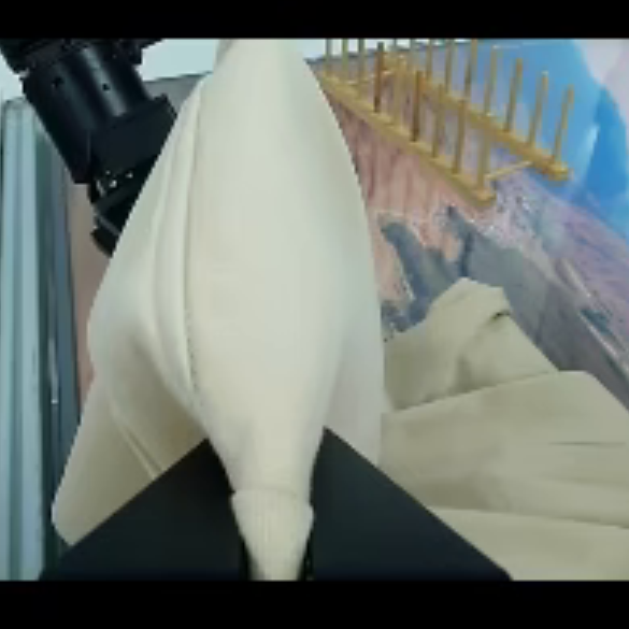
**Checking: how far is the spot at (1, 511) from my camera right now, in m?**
Depth: 0.510 metres.

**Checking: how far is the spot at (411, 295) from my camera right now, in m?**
Depth: 0.692 metres.

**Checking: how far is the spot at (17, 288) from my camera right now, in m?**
Depth: 0.697 metres.

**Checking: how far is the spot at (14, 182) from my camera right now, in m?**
Depth: 0.842 metres.

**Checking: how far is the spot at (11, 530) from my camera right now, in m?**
Depth: 0.499 metres.

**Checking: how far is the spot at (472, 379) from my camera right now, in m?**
Depth: 0.561 metres.

